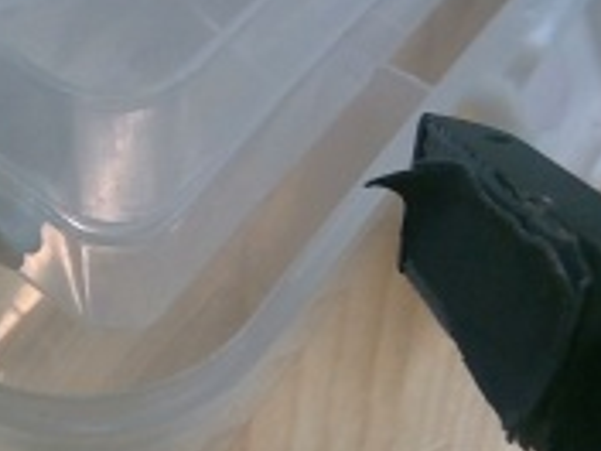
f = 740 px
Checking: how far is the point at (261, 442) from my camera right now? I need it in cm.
20.6
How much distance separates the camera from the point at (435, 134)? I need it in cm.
10.2
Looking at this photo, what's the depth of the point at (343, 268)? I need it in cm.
24.1
